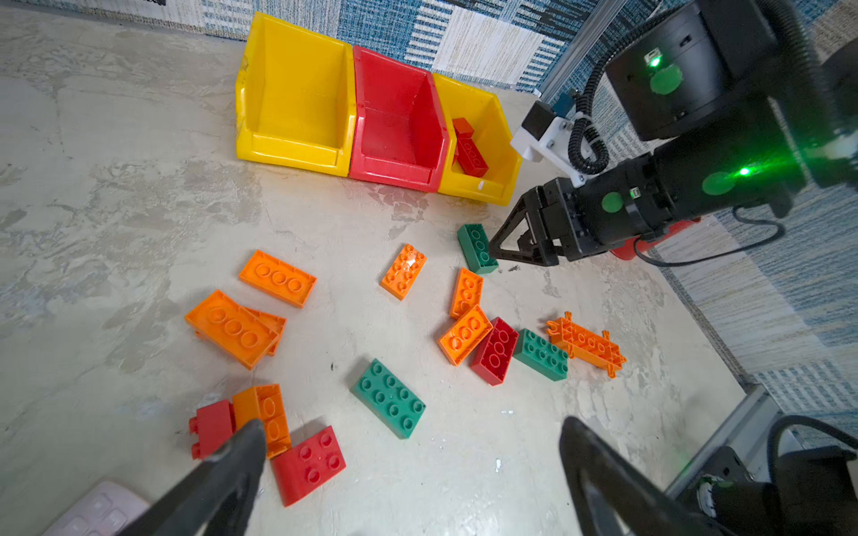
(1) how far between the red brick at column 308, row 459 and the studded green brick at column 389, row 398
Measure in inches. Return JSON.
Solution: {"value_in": 3.0}
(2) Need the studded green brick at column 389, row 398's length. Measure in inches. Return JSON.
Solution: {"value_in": 2.5}
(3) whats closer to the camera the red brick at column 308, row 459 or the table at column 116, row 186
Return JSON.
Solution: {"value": "red brick"}
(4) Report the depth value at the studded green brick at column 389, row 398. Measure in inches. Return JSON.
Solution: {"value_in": 10.6}
